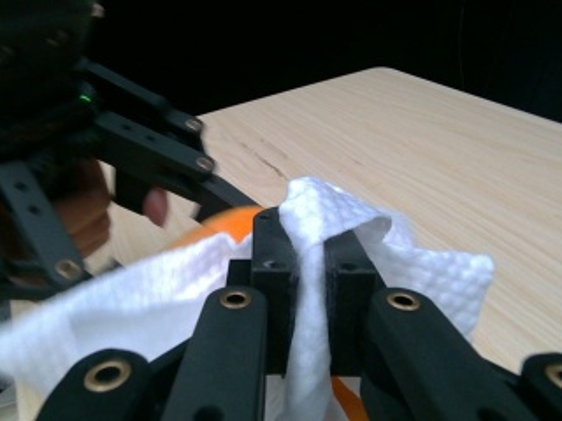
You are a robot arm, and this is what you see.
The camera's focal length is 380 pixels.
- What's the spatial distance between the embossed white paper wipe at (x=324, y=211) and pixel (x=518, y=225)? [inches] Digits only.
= 11.9
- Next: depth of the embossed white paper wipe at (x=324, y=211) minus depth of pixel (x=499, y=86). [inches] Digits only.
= -53.1
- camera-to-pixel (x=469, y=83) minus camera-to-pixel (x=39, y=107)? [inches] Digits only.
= 52.0
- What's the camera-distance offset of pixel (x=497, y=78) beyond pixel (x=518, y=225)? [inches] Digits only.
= 43.2
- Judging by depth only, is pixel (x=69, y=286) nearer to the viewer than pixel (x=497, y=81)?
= Yes
